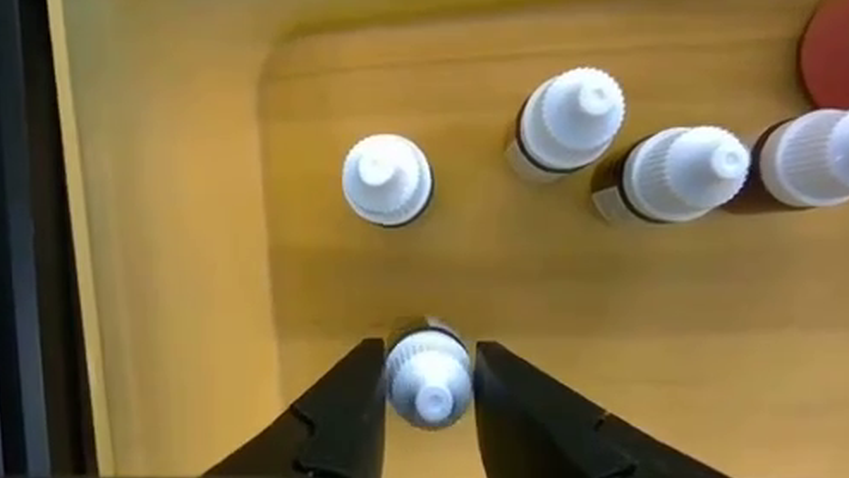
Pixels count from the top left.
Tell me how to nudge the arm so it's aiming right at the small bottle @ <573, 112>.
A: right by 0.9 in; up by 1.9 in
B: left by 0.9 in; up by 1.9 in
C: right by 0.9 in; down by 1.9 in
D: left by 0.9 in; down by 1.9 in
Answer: A
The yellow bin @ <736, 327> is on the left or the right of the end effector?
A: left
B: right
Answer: B
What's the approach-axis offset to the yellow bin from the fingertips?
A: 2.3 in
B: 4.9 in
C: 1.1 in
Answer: C
